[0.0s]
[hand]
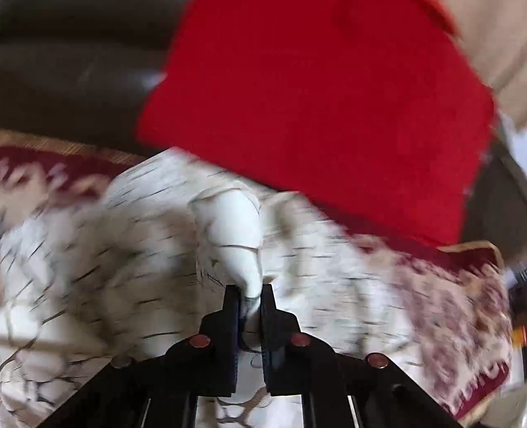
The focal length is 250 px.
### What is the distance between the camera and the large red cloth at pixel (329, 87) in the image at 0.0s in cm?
36.5 centimeters

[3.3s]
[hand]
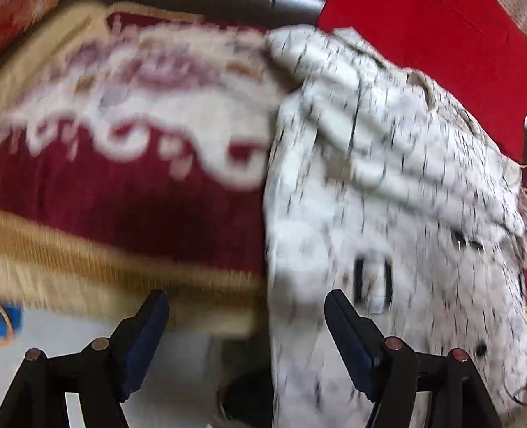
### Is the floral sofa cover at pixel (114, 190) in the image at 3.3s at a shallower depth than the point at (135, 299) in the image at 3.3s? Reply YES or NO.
YES

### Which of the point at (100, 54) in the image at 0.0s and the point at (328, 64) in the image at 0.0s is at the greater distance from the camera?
the point at (328, 64) in the image at 0.0s

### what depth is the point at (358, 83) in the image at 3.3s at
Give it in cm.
22.4 centimeters

